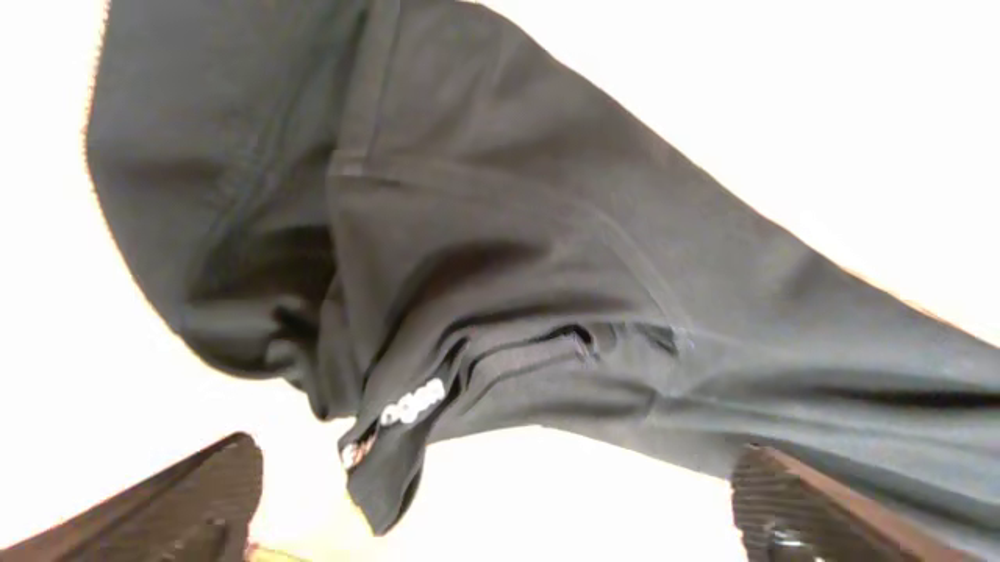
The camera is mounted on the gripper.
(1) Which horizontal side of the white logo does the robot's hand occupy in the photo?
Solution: Right
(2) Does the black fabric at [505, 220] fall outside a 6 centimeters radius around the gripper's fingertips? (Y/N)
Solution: Y
